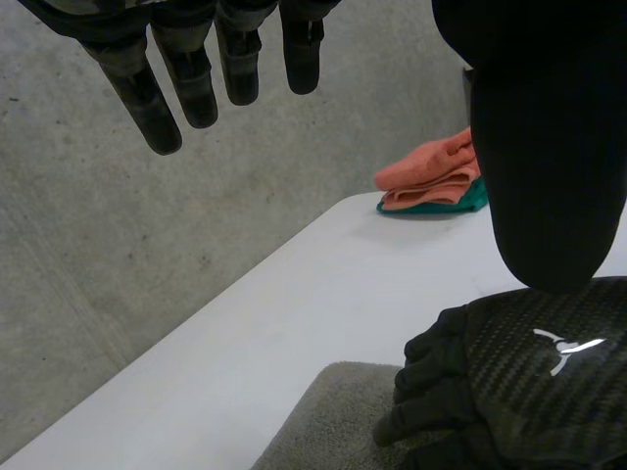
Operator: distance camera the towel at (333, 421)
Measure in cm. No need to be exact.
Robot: roughly 30 cm
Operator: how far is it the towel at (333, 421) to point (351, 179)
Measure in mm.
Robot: roughly 822 mm
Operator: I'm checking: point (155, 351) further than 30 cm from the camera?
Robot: yes
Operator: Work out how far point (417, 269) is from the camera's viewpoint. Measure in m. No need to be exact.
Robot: roughly 0.53 m
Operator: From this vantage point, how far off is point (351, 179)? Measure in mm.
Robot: roughly 1056 mm
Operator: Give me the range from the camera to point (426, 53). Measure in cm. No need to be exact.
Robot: roughly 137 cm
